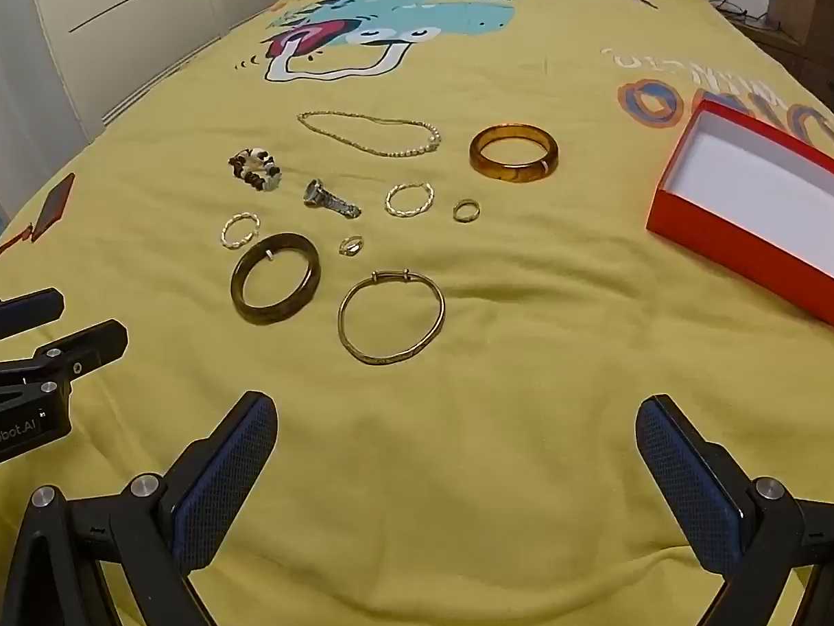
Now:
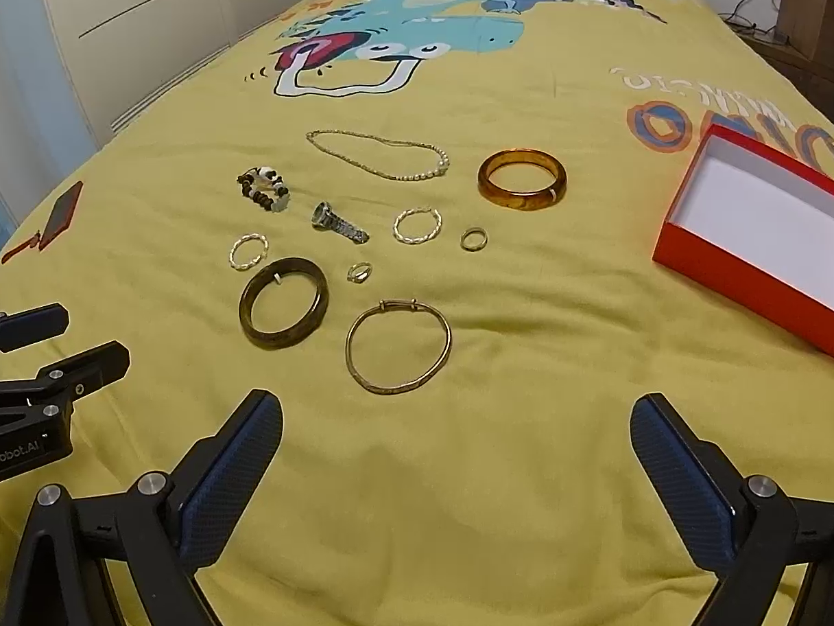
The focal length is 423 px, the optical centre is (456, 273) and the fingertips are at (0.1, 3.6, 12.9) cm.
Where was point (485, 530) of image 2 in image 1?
[483, 503]
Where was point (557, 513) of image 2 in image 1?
[557, 487]
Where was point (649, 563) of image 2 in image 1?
[650, 535]
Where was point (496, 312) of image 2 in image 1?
[490, 280]
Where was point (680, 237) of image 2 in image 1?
[674, 205]
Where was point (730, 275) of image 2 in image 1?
[725, 242]
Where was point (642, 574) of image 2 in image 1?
[643, 546]
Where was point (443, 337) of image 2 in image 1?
[436, 306]
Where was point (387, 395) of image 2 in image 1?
[380, 364]
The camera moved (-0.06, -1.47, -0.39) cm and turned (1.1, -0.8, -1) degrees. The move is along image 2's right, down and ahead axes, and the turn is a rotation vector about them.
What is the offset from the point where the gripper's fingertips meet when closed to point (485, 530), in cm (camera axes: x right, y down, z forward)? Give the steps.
Same point in image 1: (483, 503)
Lens distortion: too large to triangulate
Estimated depth ≈ 17.9 cm
Right of the camera ≈ 1.4 cm
Down from the camera ≈ 12.5 cm
From the fingertips = (right, down, depth) − fingertips = (1.4, 12.5, 17.9) − (0.1, 3.6, 12.9) = (1.3, 8.9, 5.0) cm
Is that point where the fingertips would close? no
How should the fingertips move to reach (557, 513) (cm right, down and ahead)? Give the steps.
Same point in image 1: (557, 487)
Lens distortion: too large to triangulate
Estimated depth ≈ 18.1 cm
Right of the camera ≈ 5.0 cm
Down from the camera ≈ 11.9 cm
From the fingertips = (right, down, depth) − fingertips = (5.0, 11.9, 18.1) − (0.1, 3.6, 12.9) = (4.9, 8.3, 5.2) cm
Is that point where the fingertips would close? no
